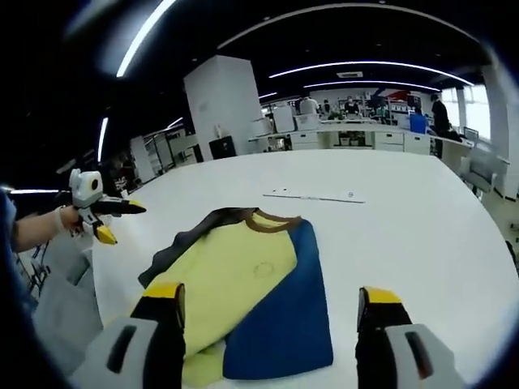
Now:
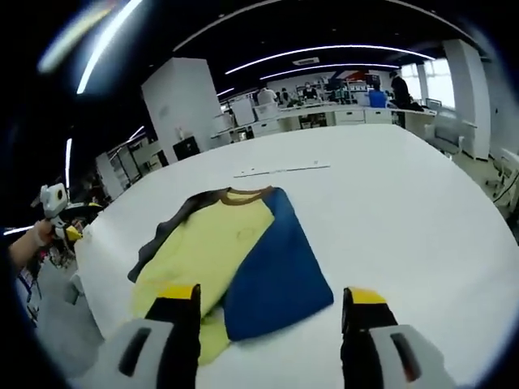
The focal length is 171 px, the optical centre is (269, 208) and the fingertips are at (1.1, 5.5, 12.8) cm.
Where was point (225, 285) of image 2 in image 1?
[231, 323]
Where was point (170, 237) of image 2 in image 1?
[188, 252]
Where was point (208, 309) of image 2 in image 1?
[211, 341]
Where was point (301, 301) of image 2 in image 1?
[302, 358]
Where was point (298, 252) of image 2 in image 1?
[313, 305]
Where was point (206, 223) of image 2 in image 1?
[226, 244]
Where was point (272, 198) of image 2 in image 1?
[298, 233]
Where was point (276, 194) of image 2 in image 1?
[303, 228]
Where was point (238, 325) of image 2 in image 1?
[237, 364]
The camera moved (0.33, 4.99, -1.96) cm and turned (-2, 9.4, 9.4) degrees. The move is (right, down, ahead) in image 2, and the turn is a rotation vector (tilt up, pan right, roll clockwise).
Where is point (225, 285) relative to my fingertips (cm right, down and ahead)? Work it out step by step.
Match in image 1: (231, 323)
Lens distortion: too large to triangulate
Depth by eye ≈ 19.0 cm
Right of the camera ≈ -5.4 cm
Down from the camera ≈ 9.5 cm
From the fingertips = (right, down, depth) - fingertips = (-5.4, 9.5, 19.0) - (1.1, 5.5, 12.8) = (-6.5, 4.0, 6.2) cm
Between the fingers? no
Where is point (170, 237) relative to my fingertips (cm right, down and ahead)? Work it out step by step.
Match in image 1: (188, 252)
Lens distortion: too large to triangulate
Depth by eye ≈ 29.8 cm
Right of the camera ≈ -19.7 cm
Down from the camera ≈ 5.9 cm
From the fingertips = (right, down, depth) - fingertips = (-19.7, 5.9, 29.8) - (1.1, 5.5, 12.8) = (-20.8, 0.4, 17.0) cm
Between the fingers? no
